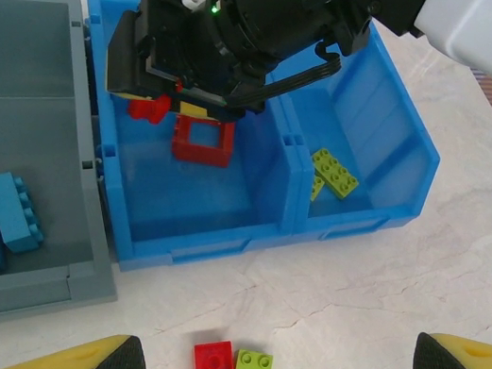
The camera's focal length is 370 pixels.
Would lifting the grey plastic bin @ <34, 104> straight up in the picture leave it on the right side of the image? no
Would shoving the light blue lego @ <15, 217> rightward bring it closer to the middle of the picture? yes
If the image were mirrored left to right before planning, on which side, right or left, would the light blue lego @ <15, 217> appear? right
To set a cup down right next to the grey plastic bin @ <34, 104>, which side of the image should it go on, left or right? left
